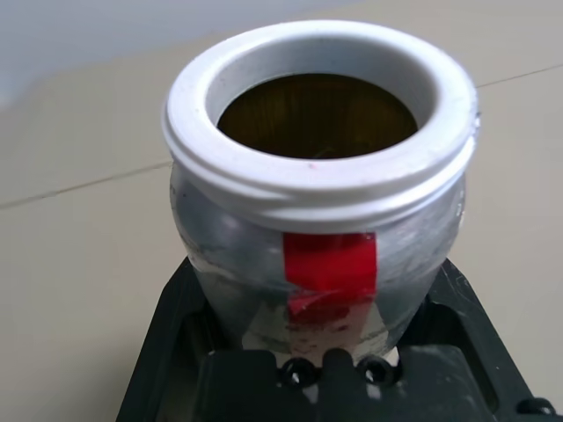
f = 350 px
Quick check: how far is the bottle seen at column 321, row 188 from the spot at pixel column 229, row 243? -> Approx. 0.020 m
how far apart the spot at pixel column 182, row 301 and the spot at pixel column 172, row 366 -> Approx. 0.016 m
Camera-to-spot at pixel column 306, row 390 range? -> Approx. 0.057 m
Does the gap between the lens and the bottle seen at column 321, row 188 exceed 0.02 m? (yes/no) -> Yes
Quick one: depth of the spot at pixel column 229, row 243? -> Approx. 0.060 m
